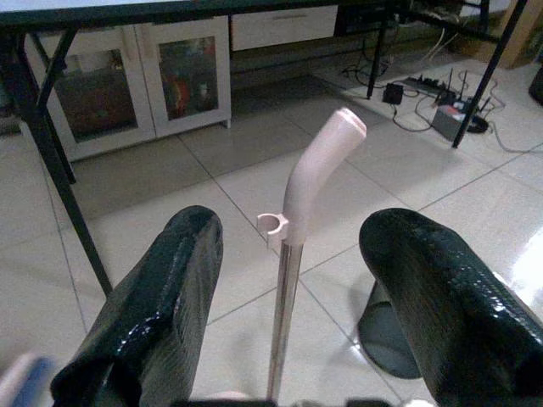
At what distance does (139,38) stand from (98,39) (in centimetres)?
12.0

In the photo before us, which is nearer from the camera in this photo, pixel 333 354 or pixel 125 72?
pixel 333 354

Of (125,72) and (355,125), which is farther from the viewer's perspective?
(125,72)

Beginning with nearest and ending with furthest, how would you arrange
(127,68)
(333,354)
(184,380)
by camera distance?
(184,380)
(333,354)
(127,68)

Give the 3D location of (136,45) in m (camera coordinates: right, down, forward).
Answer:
(-0.438, -0.508, 1.112)

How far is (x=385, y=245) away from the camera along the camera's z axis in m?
0.091

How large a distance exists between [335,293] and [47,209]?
3.065 feet

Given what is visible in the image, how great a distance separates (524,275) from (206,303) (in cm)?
118.7

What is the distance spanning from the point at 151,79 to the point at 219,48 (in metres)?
0.269

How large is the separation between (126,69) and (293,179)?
3.614 feet

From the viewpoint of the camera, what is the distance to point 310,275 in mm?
969

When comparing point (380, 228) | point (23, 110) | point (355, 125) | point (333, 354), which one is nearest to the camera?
point (380, 228)

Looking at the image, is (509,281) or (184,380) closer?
(184,380)

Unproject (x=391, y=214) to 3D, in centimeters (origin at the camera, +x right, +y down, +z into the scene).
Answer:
(3.2, 0.3, 9.3)

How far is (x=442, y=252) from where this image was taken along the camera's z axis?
70 millimetres

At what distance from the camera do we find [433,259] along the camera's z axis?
0.069m

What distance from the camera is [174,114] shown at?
1.325 metres

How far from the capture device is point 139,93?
1210 millimetres

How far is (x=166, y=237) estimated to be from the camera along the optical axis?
0.077 m

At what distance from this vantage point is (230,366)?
2.583ft

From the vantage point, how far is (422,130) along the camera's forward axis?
1.554 meters

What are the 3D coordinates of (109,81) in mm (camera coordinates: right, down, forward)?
(-538, -401, 1143)

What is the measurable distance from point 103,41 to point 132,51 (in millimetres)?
87
